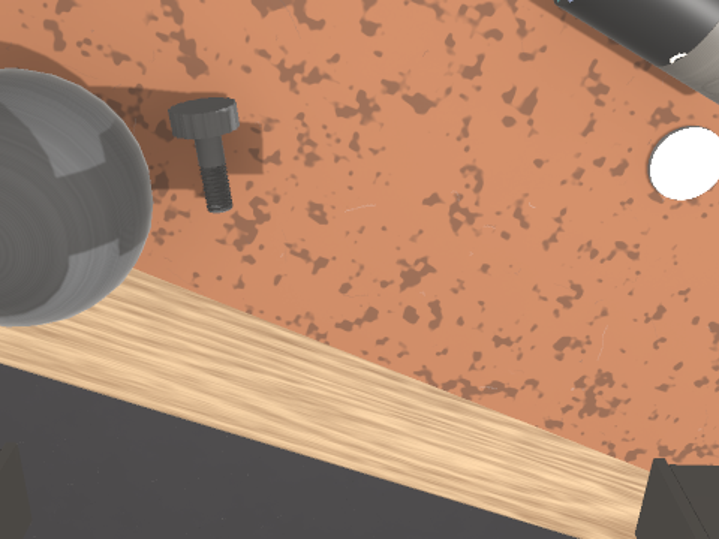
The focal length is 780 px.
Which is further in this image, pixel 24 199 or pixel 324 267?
pixel 324 267

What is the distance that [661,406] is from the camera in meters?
0.28

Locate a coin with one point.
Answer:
[686,162]

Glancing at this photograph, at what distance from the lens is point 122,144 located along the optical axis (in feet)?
0.64

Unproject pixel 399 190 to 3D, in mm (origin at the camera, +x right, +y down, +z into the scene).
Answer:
(12, -25, 244)

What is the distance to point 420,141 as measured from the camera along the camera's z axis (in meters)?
0.24

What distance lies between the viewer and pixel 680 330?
0.888 ft

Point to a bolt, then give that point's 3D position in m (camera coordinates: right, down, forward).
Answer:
(207, 135), at (-0.042, -0.037, 0.215)

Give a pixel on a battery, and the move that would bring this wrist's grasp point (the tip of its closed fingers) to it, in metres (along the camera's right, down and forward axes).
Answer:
(715, 42), offset (0.092, -0.088, 0.087)

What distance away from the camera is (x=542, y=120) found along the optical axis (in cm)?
23.6

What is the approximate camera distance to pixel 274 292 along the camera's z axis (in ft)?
0.84

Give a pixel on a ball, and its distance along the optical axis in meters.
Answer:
(12,196), 0.174 meters

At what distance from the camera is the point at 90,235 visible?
18.5cm

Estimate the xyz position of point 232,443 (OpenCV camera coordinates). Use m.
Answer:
(-0.169, 0.233, 1.046)

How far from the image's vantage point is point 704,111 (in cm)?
23.7

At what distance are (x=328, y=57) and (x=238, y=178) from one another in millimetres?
46

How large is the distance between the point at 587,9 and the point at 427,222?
0.264 ft

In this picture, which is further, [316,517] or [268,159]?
[316,517]

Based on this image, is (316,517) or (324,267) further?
(316,517)

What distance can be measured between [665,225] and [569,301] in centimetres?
3.9

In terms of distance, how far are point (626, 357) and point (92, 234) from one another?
18.5 centimetres
